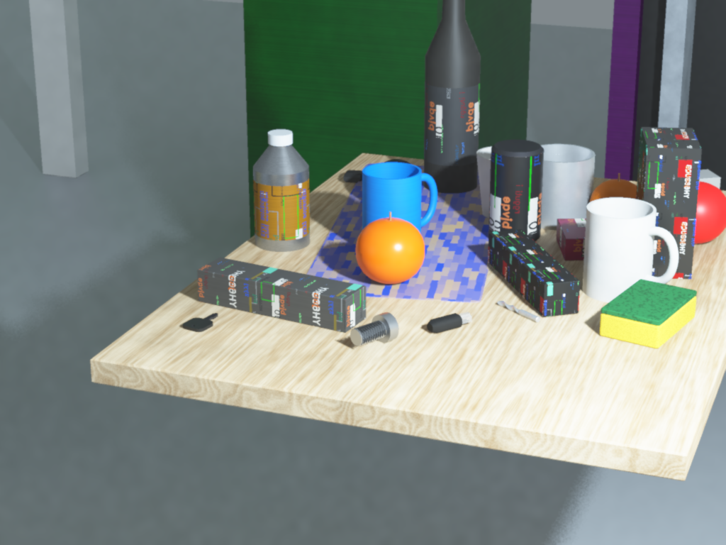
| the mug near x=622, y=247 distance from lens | 1.72 metres. |
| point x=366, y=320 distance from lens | 1.70 metres. |
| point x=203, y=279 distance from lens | 1.74 metres. |
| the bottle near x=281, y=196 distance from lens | 1.88 metres. |
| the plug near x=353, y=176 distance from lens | 2.17 metres. |
